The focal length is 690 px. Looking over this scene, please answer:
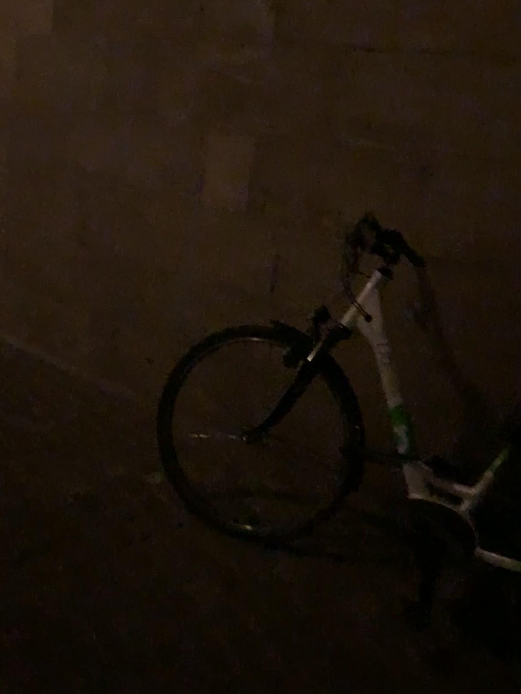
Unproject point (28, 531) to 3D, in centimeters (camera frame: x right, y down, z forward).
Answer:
(-73, 58, 216)

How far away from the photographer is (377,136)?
231 cm

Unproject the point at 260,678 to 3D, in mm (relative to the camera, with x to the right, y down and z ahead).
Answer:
(0, 824, 1713)

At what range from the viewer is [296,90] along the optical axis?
8.09ft

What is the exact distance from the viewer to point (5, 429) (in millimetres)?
2753

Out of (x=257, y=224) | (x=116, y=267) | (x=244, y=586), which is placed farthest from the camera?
(x=116, y=267)

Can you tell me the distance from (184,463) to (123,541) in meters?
0.59

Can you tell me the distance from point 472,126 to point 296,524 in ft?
4.58

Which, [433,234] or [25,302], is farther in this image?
[25,302]

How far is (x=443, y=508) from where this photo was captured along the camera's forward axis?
189 cm

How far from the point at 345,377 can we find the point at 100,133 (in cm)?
157

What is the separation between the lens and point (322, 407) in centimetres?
263

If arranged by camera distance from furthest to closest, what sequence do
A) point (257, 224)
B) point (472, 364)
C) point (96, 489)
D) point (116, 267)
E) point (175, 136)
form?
1. point (116, 267)
2. point (175, 136)
3. point (257, 224)
4. point (96, 489)
5. point (472, 364)

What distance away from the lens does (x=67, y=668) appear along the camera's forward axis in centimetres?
167

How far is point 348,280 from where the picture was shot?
2387 mm

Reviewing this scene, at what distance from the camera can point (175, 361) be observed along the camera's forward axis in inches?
118

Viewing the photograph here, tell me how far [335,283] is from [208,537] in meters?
0.98

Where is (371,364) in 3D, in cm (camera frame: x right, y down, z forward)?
(40, 6, 250)

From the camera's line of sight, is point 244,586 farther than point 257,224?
No

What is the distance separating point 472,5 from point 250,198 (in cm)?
98

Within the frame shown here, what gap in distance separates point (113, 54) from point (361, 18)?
45.9 inches

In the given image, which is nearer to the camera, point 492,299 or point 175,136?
point 492,299

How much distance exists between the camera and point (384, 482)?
8.15 feet
